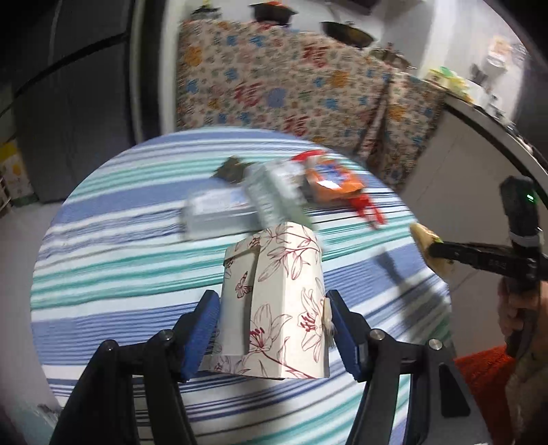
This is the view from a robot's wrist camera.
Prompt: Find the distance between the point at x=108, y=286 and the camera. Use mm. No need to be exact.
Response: 173

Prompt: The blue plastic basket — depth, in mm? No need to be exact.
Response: blue plastic basket not found

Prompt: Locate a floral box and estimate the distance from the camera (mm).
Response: x=274, y=305, 90 millimetres

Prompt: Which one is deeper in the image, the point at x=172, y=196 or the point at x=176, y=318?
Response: point at x=172, y=196

